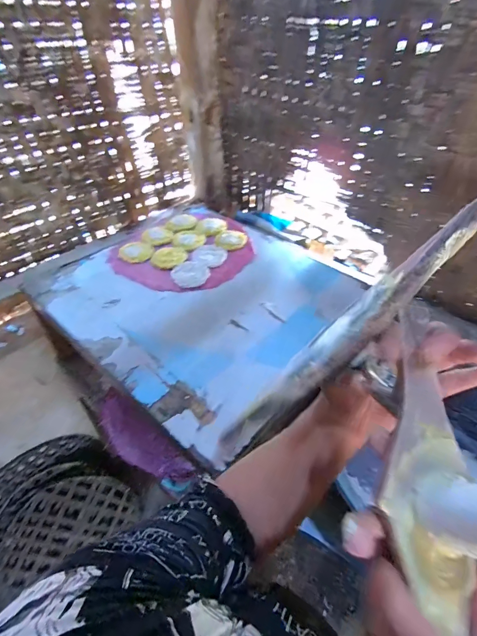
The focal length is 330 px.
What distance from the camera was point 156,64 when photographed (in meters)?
0.918

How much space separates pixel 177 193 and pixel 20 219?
50.3cm

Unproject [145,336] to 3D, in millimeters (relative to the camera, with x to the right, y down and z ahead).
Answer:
(-171, 34, 608)

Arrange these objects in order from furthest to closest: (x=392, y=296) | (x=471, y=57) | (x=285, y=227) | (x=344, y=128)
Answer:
(x=285, y=227)
(x=344, y=128)
(x=471, y=57)
(x=392, y=296)

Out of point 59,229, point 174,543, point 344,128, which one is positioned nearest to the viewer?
point 174,543

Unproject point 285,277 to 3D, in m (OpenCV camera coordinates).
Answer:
(0.109, -0.094, 0.761)

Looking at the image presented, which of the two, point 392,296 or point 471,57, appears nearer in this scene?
point 392,296

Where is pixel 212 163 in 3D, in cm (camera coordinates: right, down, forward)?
(-8.9, -52.9, 112.6)

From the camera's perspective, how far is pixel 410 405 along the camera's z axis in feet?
0.717

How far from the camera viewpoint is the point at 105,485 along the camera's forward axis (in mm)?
1180

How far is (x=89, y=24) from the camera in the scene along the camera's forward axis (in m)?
0.781

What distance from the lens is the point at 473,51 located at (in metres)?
0.581

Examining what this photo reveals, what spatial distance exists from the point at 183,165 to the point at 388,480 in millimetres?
1168

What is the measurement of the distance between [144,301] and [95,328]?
0.109 metres

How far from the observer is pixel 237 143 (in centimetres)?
109.3

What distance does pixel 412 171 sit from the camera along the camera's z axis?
75.0 centimetres

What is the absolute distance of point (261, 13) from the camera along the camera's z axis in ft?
2.648

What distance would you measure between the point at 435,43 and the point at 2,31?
2.832ft

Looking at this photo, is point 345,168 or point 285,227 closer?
point 345,168

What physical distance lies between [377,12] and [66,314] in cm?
84.3

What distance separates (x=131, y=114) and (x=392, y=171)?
0.739 m

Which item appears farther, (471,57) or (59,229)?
(59,229)

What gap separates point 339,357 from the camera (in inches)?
8.87
